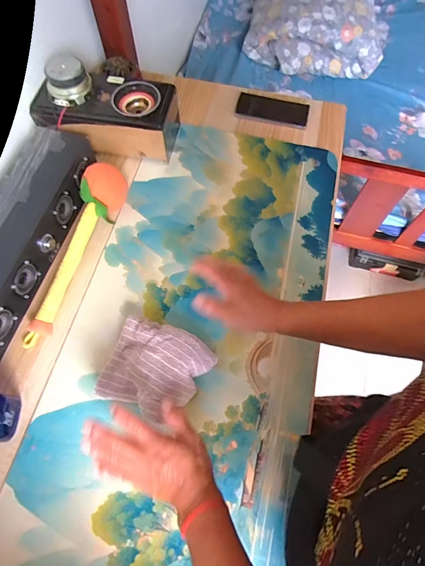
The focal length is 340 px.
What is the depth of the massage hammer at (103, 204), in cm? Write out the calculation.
Opposite edges: (97, 161), (30, 347)
Actual span across the line of sight ~ 33.0 cm
Apparent span = sqrt((97 - 30)**2 + (347 - 161)**2) = 198 px
Distance from the camera = focal length * actual span / apparent span = 340 * 33.0 / 198 = 56.7 cm
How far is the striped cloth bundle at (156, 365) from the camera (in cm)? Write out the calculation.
Opposite edges: (114, 348), (195, 393)
Actual span across the line of sight ~ 13.6 cm
Apparent span = sqrt((195 - 114)**2 + (393 - 348)**2) = 93 px
Distance from the camera = focal length * actual span / apparent span = 340 * 13.6 / 93 = 49.7 cm
